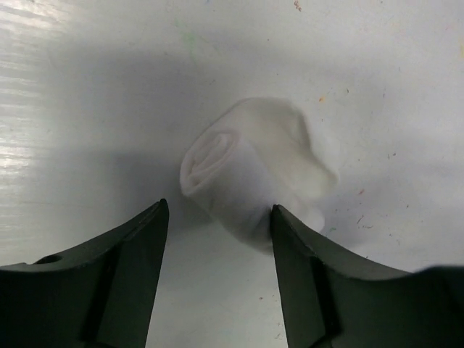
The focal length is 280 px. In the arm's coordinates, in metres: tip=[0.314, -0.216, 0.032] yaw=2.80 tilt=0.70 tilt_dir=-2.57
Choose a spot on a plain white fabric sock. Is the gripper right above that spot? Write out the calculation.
Plain white fabric sock: pixel (254, 162)
Spot straight below the gripper: (219, 209)
Gap right in the picture ≈ 0.022 m
Gap up in the picture ≈ 0.023 m
Picture right, in the arm's axes = (cos(yaw), sin(yaw)) = (cos(2.80), sin(2.80)) = (-0.942, 0.335)
Picture up, in the arm's axes = (-sin(yaw), cos(yaw)) = (-0.335, -0.942)
Move = gap right · picture right + gap up · picture up = 0.022 · (-0.942, 0.335) + 0.023 · (-0.335, -0.942) = (-0.028, -0.014) m
Target = tip + move = (0.314, -0.216) + (-0.028, -0.014) = (0.286, -0.230) m
Length of the move = √((-0.028)² + (-0.014)²) = 0.031 m
Lined up (within 0.02 m)? 0.031 ≥ 0.02, so no
